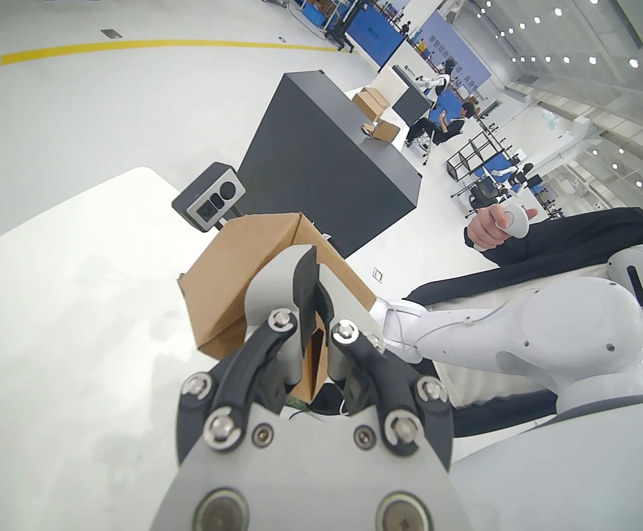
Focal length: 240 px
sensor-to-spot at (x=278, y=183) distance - 1.20 m.
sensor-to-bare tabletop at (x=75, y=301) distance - 0.43 m.
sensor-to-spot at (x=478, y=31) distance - 5.41 m.
